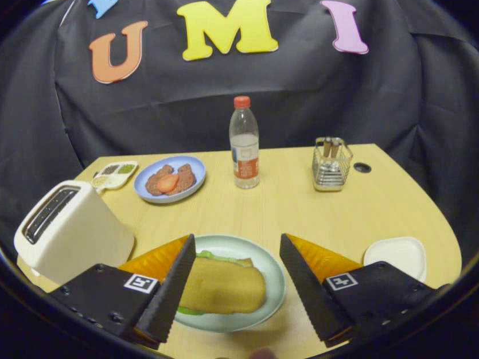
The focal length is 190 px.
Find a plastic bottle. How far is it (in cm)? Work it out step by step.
Position in the image: (242, 127)
Edges: (230, 142), (258, 142)
Span in the image = 258 - 230 = 28 px
Actual span ≈ 6.0 cm
Distance = focal length * actual span / span in the image = 190 * 6.0 / 28 = 40.7 cm
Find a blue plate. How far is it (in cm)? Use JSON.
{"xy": [176, 162], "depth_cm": 57.0}
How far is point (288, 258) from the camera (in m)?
0.118
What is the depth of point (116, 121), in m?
0.700
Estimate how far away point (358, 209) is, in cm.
32.4
